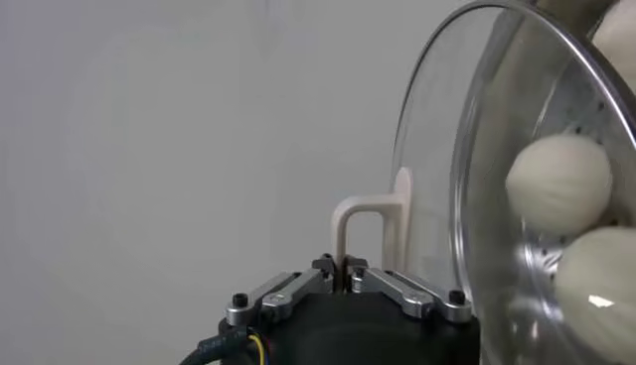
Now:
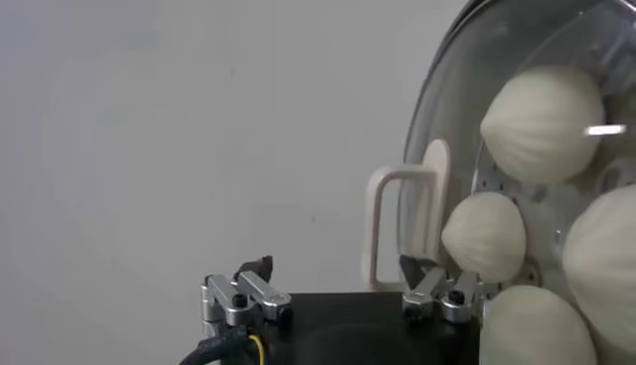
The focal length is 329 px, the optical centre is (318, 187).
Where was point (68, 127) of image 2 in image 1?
[86, 49]
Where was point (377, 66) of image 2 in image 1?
[426, 13]
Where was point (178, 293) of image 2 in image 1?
[191, 237]
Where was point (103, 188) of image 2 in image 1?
[120, 120]
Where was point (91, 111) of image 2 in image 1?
[113, 34]
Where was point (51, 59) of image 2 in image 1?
out of view
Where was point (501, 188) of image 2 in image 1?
[577, 133]
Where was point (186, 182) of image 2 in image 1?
[209, 121]
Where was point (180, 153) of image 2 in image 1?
[205, 88]
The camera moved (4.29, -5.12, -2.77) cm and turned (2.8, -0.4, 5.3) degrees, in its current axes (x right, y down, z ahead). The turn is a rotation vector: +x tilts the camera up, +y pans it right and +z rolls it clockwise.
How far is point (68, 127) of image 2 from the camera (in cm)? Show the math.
Match in image 1: (86, 49)
Lens distortion: small
Corrected for the turn = (86, 49) rotated by (-2.8, 0.4, -5.3) degrees = (83, 89)
Shift in y = 89 - 127 = -38 px
Pixels from centre = 89 - 187 = -98 px
Depth = (focal length * move down - pixels from centre * move ahead) / shift = (329 * (-5.12) - (-98) * (-2.77)) / (-38) = (-1684.48 - 271.46) / (-38) = -1955.94 / (-38) = 51.5 cm
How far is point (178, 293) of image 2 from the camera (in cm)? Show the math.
Match in image 1: (191, 237)
Lens distortion: small
Corrected for the turn = (191, 237) rotated by (-2.8, 0.4, -5.3) degrees = (198, 265)
Shift in y = 265 - 293 = -28 px
Pixels from centre = 265 - 187 = 78 px
Depth = (focal length * move down - pixels from centre * move ahead) / shift = (329 * (-5.12) - 78 * (-2.77)) / (-28) = (-1684.48 - (-216.06)) / (-28) = -1468.42 / (-28) = 52.4 cm
